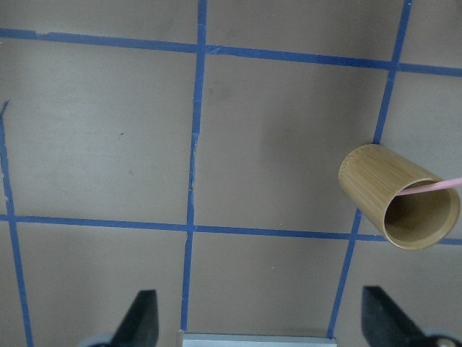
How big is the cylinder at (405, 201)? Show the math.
Real size ~ 14.8 cm
Edge pixels: (347, 155), (446, 234)
Size in the image = sqrt((446 - 347)**2 + (234 - 155)**2) = 127 px
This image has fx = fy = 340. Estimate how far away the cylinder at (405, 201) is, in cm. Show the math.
Distance = focal length * real size / size in the image = 340 * 14.8 / 127 = 39.6 cm
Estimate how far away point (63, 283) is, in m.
0.506
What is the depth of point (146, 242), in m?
0.486
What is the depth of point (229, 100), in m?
0.420
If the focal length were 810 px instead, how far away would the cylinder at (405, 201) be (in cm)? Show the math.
Distance = focal length * real size / size in the image = 810 * 14.8 / 127 = 94.4 cm
